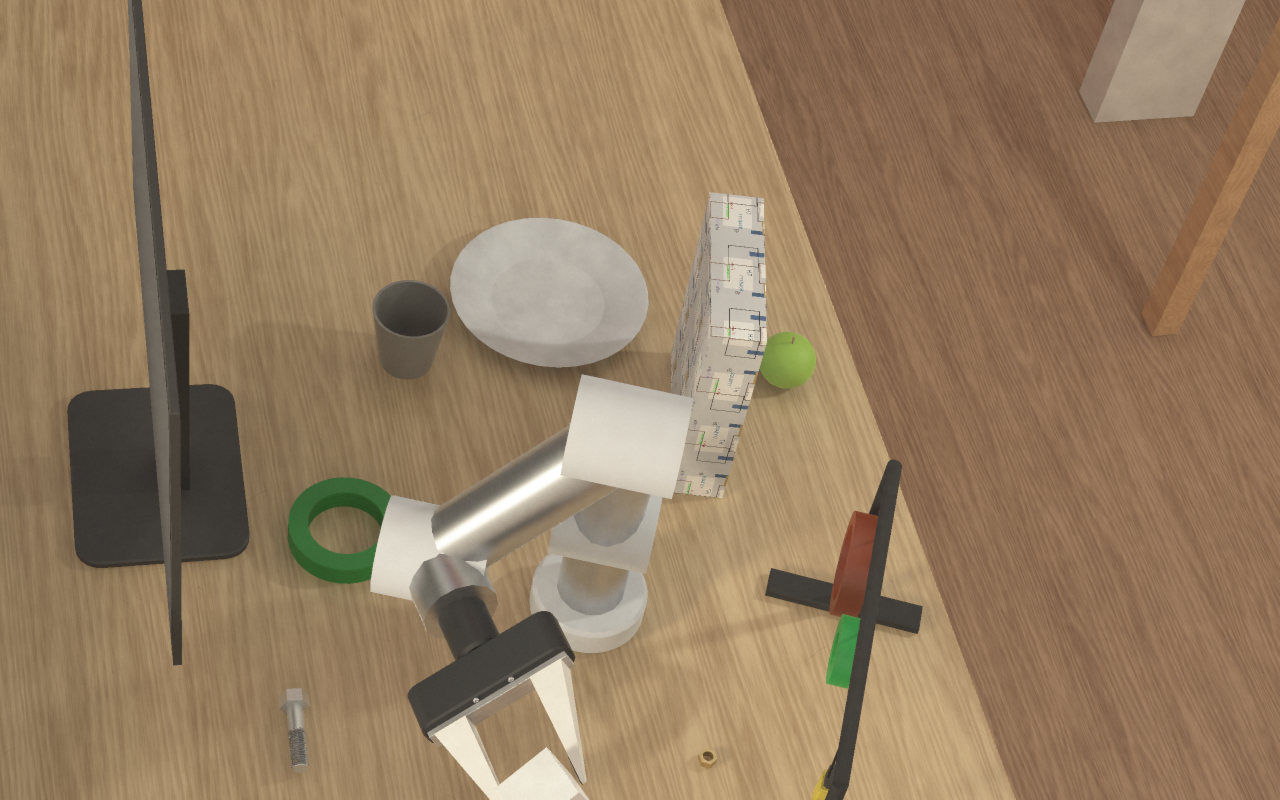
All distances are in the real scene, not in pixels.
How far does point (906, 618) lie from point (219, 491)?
707mm

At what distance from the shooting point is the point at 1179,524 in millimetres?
3424

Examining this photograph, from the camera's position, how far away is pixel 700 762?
7.446 ft

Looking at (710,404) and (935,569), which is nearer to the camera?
(710,404)

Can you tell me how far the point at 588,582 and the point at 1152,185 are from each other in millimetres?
1897

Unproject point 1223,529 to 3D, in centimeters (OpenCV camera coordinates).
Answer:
(84.7, 18.8, 343.0)

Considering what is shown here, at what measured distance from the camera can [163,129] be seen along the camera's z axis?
8.863 feet

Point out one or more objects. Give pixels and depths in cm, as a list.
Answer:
- box (720, 339): 228.5 cm

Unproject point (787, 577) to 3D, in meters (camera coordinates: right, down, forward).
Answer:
(0.151, 0.181, 2.414)

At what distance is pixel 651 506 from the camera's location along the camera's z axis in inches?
87.33

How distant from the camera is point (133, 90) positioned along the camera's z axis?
89.20 inches

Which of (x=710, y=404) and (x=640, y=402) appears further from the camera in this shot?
(x=710, y=404)

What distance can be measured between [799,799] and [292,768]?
0.483 m

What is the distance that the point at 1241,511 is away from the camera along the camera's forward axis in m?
3.456

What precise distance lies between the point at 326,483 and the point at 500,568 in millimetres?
196

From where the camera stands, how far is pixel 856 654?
209.0 centimetres

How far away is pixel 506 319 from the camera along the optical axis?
8.496ft
